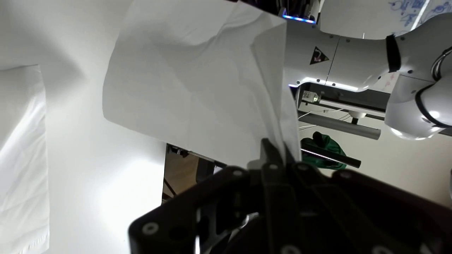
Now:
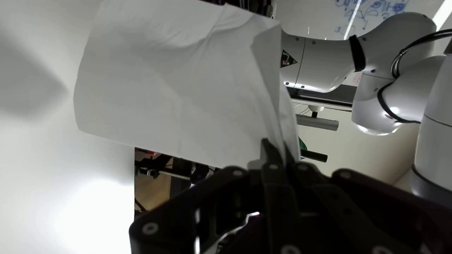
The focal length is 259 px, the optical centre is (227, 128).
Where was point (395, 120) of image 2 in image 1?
[433, 125]
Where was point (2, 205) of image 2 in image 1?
[59, 149]
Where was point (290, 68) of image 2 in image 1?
[322, 65]
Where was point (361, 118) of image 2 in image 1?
[395, 120]
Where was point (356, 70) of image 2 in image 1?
[390, 69]
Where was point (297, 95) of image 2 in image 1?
[337, 98]
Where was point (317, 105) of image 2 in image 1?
[358, 111]
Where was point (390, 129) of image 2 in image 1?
[426, 134]
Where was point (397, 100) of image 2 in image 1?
[437, 104]
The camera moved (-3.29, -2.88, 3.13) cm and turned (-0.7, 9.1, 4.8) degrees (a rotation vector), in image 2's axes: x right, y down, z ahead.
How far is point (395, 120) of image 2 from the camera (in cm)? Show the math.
In image 1: (433, 125)
Lens distortion: small
Corrected for the turn = (433, 125) rotated by (0.7, -9.1, -4.8) degrees = (372, 108)
Parallax in x = 372 − 395 = -23 px
Pixels from centre = 372 − 227 = 145 px
Depth = (focal length × move right − pixels from centre × move ahead) / parallax = (259 × (-3.29) − 145 × 3.13) / (-23) = (-852.11 − 453.85) / (-23) = -1305.96 / (-23) = 56.8 cm
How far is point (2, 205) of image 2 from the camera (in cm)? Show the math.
In image 1: (59, 149)
Lens distortion: small
Corrected for the turn = (59, 149) rotated by (0.7, -9.1, -4.8) degrees = (-4, 166)
Parallax in y = 166 − 205 = -39 px
Pixels from centre = 166 − 128 = 38 px
Depth = (focal length × move down − pixels from centre × move ahead) / parallax = (259 × (-2.88) − 38 × 3.13) / (-39) = (-745.92 − 118.94) / (-39) = -864.86 / (-39) = 22.2 cm
